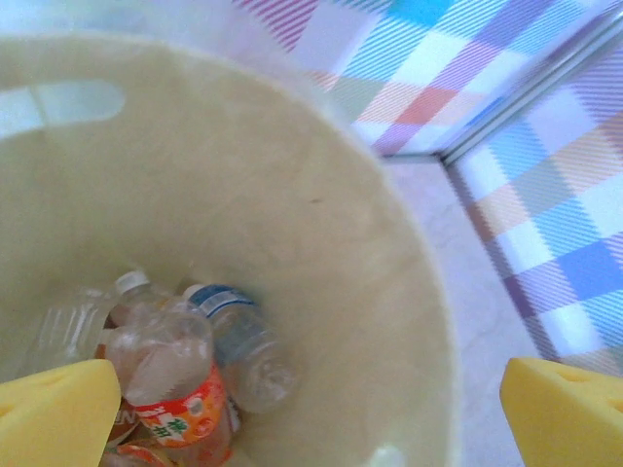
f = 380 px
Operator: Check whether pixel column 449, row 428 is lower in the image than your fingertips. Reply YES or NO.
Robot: YES
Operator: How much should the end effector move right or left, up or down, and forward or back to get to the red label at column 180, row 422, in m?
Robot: Left by 0.080 m, down by 0.140 m, forward by 0.096 m
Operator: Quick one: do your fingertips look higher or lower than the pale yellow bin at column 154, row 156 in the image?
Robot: Lower
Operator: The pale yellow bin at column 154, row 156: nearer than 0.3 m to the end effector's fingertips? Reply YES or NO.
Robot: YES
